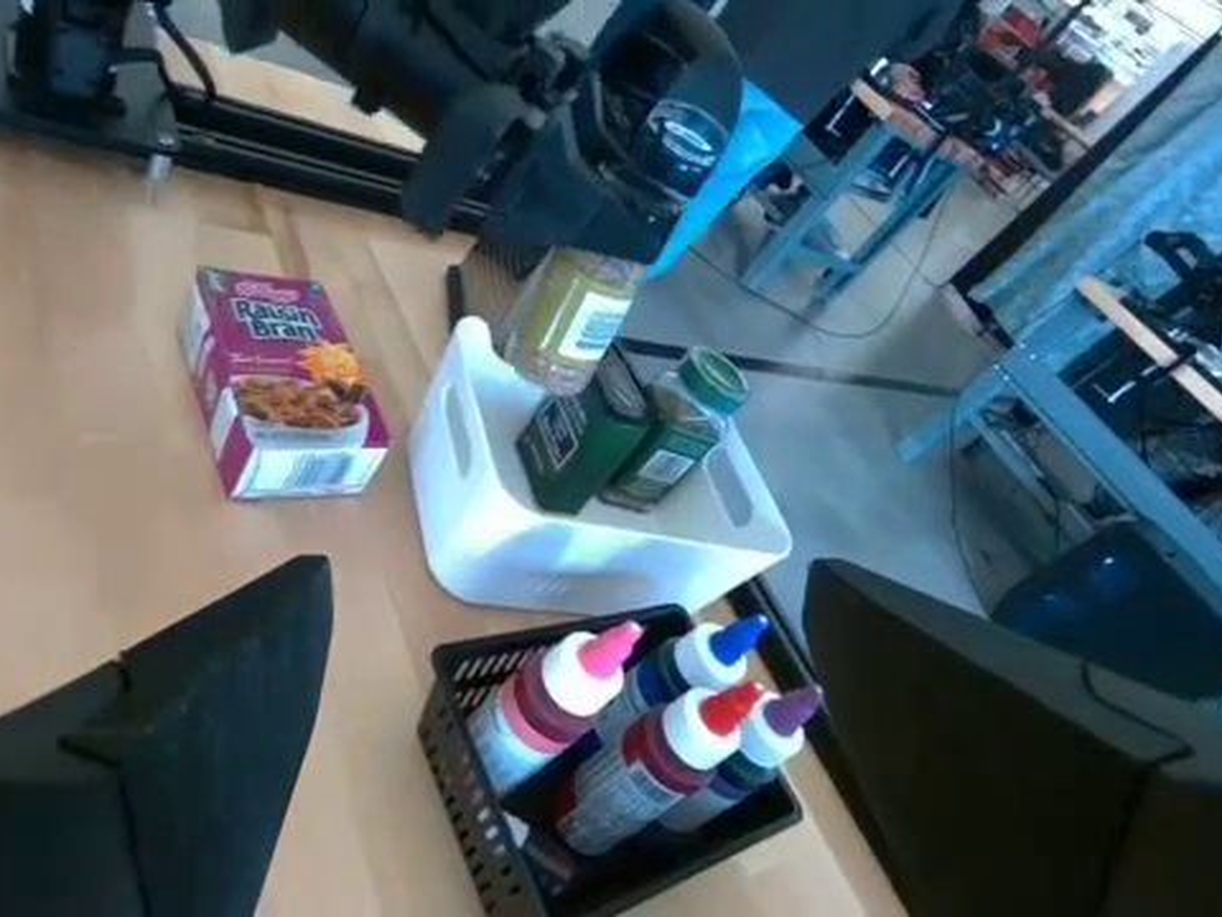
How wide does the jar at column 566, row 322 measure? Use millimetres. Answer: 49 mm
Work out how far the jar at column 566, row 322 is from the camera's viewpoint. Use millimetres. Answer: 387 mm
